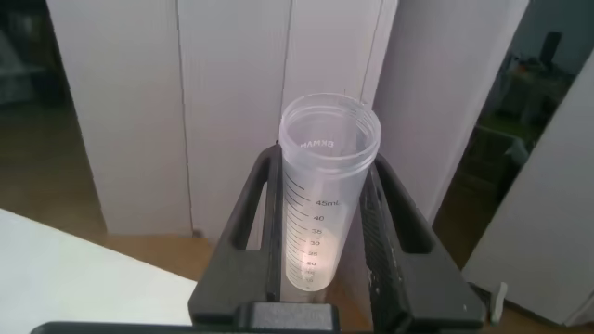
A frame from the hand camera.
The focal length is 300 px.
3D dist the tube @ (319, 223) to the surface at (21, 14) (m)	3.39
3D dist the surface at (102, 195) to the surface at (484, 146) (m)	2.44
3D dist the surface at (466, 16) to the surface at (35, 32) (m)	3.22
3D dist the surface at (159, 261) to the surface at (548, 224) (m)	1.59
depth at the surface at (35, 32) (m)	2.48
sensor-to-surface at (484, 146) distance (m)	2.21
